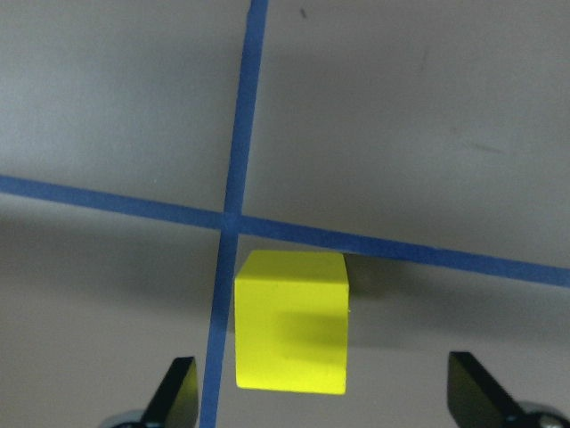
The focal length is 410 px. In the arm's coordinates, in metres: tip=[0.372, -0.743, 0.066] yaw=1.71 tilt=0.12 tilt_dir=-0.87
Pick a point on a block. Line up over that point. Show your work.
Block: at (291, 293)
Going straight down, the gripper lands at: (319, 351)
Offset right in the picture ≈ -0.012 m
Offset up in the picture ≈ 0.024 m
Picture right, in the arm's axes = (cos(yaw), sin(yaw)) = (cos(1.71), sin(1.71)) = (-0.139, 0.990)
Picture up, in the arm's axes = (-sin(yaw), cos(yaw)) = (-0.990, -0.139)
Move = offset right × picture right + offset up × picture up = -0.012 × (-0.139, 0.990) + 0.024 × (-0.990, -0.139) = (-0.022, -0.015) m
Goal = tip + move = (0.372, -0.743) + (-0.022, -0.015) = (0.350, -0.758) m
Length of the move = √((-0.022)² + (-0.015)²) = 0.027 m
Lined up before the move (within 0.02 m)? 0.027 ≥ 0.02, so no
